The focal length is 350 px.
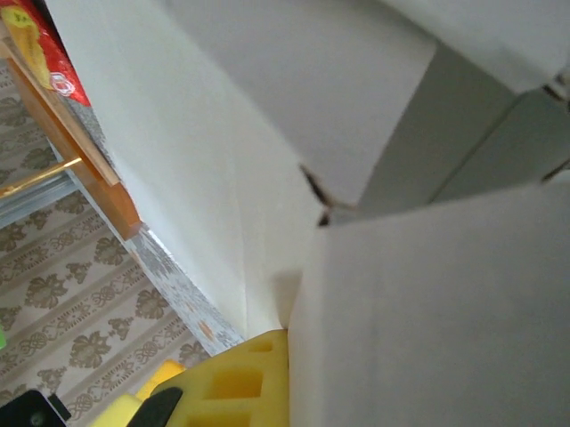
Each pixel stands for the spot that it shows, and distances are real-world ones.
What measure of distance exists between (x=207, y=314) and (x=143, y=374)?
350 mm

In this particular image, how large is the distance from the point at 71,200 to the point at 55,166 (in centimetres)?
39.8

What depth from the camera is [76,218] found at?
726 millimetres

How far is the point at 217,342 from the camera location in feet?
1.60

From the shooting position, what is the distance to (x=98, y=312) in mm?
676

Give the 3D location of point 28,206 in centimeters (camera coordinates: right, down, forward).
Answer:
(-52.1, -1.3, 69.2)

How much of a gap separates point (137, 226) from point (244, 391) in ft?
1.16

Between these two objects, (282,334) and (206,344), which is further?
(206,344)

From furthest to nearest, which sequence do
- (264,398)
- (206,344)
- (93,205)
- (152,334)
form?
1. (152,334)
2. (93,205)
3. (206,344)
4. (264,398)

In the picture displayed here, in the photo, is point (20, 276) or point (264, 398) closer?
point (264, 398)

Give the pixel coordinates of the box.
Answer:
[267, 132]

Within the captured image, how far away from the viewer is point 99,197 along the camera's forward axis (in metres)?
0.40

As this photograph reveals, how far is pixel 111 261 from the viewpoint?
71.8 cm

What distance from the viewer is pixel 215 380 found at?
0.07 meters

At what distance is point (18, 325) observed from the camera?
0.63 meters

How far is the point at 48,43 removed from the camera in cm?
23.1

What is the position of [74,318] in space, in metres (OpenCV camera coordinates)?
(-0.408, 0.203, 0.659)

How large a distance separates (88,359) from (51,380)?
63mm
